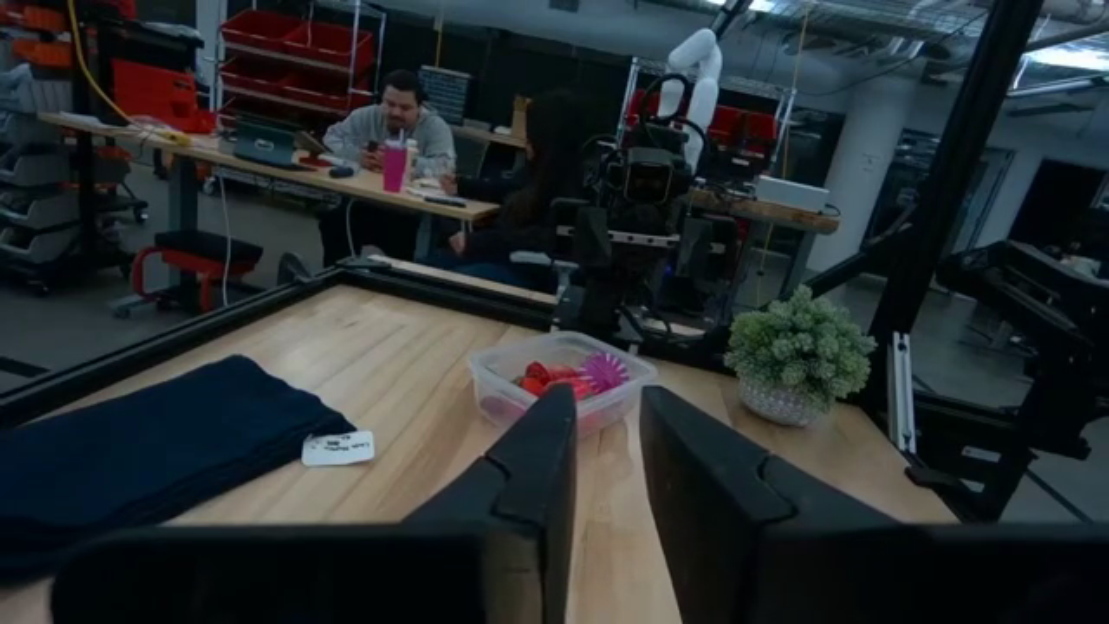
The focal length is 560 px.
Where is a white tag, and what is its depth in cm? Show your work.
Location: (340, 449)
Edge pixels: (303, 454), (373, 445)
Size in pixels = √((373 − 303)² + (454 − 445)²) = 71 px
Actual size ≈ 5.0 cm
Distance = focal length × actual size / size in pixels = 560 × 5.0 / 71 = 39.4 cm
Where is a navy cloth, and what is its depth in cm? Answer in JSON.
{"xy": [122, 461], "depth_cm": 34.7}
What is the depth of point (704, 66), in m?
2.426
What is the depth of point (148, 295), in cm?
257.3
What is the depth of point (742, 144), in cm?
449.5
